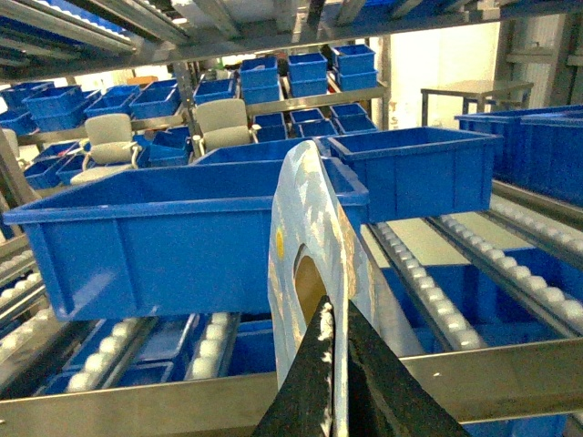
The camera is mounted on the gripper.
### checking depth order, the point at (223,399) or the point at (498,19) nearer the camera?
The point at (223,399).

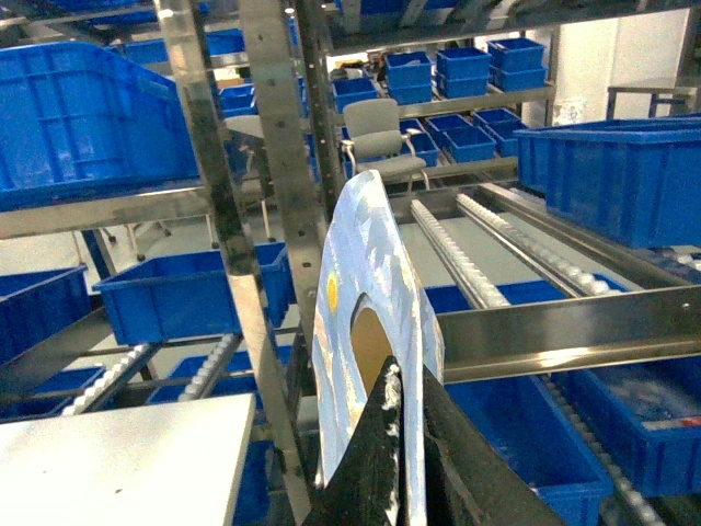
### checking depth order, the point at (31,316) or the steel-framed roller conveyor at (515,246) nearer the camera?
The steel-framed roller conveyor at (515,246).

